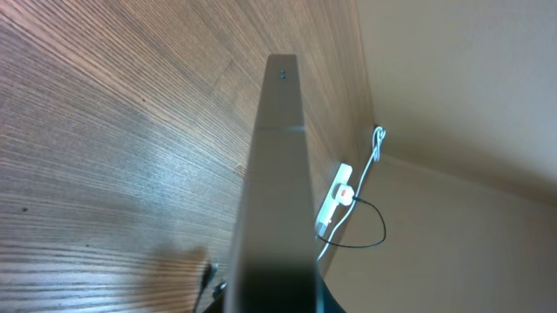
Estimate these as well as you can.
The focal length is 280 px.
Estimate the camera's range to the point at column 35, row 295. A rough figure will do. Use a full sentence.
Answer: In this image, the depth of the point at column 35, row 295 is roughly 21 cm.
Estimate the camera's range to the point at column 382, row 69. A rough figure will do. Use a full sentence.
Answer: In this image, the depth of the point at column 382, row 69 is roughly 67 cm.
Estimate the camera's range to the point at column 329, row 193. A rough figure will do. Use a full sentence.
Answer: In this image, the depth of the point at column 329, row 193 is roughly 75 cm.
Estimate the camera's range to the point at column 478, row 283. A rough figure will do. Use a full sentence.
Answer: In this image, the depth of the point at column 478, row 283 is roughly 91 cm.
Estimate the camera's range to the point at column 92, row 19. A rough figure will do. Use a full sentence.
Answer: In this image, the depth of the point at column 92, row 19 is roughly 19 cm.
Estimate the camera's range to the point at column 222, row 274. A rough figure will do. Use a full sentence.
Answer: In this image, the depth of the point at column 222, row 274 is roughly 43 cm.
